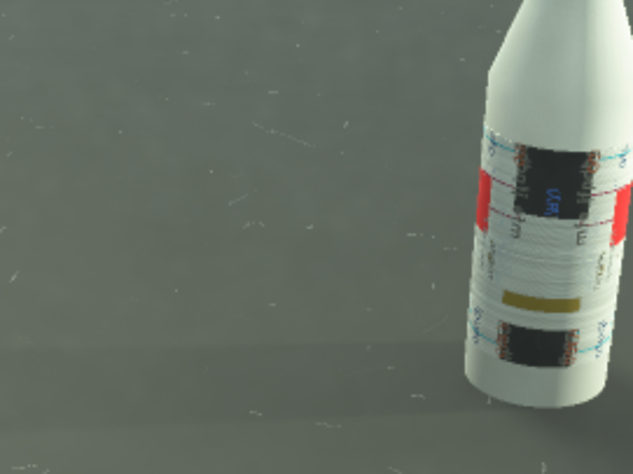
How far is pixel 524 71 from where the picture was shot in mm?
467

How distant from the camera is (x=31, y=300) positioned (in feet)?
1.86

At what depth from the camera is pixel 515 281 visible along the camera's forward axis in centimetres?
48.9

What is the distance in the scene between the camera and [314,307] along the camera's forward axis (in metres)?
0.57

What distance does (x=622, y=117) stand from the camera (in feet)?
1.54

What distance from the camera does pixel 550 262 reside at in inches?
18.99

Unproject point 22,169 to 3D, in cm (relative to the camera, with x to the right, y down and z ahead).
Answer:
(-13.1, -3.0, 68.7)

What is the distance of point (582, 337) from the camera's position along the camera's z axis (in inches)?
19.50

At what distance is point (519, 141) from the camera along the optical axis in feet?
1.55

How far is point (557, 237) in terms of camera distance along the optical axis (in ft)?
1.57
